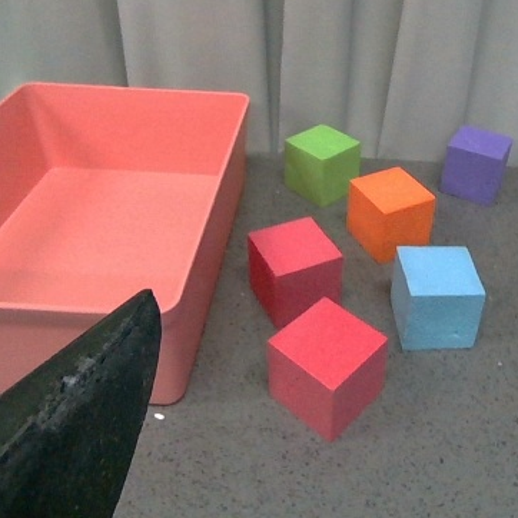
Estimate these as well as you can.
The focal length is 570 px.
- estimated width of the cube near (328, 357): 80 mm
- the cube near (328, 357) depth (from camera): 376 mm
